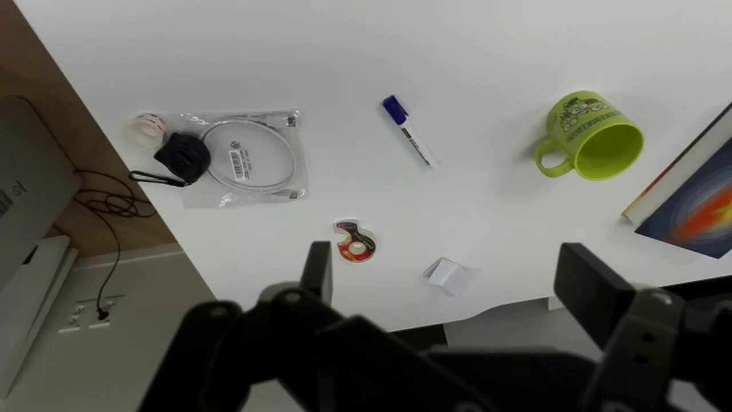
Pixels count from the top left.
What's the grasp width for the folded white paper located at x=449, y=277, in mm?
around 56 mm
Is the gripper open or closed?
The gripper is open, with a wide gap between its two black fingers.
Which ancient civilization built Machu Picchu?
The Inca civilization built Machu Picchu in the 15th century.
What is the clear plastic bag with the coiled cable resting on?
The white table
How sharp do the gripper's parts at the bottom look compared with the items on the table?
The gripper's parts at the bottom look blurrier than the items on the table.
distance from the tape dispenser located at x=355, y=240 to the folded white paper located at x=449, y=277, in mm?
around 206 mm
